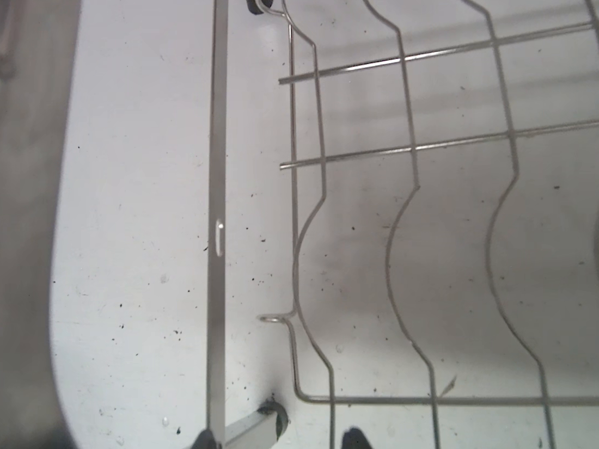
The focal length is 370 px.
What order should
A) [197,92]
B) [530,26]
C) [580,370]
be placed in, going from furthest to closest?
[197,92], [530,26], [580,370]

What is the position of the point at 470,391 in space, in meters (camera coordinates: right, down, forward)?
(0.075, 0.070, 0.164)

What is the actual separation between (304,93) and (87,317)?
173 millimetres

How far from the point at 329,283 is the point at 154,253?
0.101 metres

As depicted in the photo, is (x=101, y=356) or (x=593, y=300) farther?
(x=101, y=356)

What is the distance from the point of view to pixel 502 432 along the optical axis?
6.25 inches

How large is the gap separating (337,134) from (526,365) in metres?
0.135

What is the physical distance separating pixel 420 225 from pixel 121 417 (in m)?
0.182

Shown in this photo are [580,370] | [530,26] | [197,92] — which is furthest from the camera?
[197,92]

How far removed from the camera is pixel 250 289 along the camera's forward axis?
0.191 metres

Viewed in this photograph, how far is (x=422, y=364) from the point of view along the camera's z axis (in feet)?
0.556

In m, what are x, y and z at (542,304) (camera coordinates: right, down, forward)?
(0.107, 0.034, 0.167)

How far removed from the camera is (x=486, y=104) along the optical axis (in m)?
0.190

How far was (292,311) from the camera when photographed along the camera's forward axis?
0.185 meters

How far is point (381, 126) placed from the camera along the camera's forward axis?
0.647ft

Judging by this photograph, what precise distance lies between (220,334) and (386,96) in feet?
0.483

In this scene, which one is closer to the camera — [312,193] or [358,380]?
[358,380]

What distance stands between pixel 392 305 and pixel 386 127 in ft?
0.282

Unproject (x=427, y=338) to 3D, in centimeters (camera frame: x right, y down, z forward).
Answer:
(5.9, 5.0, 17.2)

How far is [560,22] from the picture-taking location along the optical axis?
19.3cm

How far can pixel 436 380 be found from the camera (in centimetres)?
16.7

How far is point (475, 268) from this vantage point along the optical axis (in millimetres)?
175

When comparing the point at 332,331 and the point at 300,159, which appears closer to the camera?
the point at 332,331
